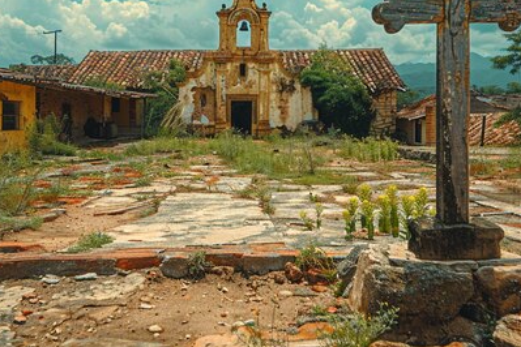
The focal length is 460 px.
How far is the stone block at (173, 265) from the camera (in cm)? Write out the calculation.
Edges: (158, 267), (188, 267)
Actual size: about 22.3 cm
Size in the image = 188 - 158 = 30 px
Distance from the camera = focal length * actual size / size in the image = 460 * 22.3 / 30 = 341.9 cm
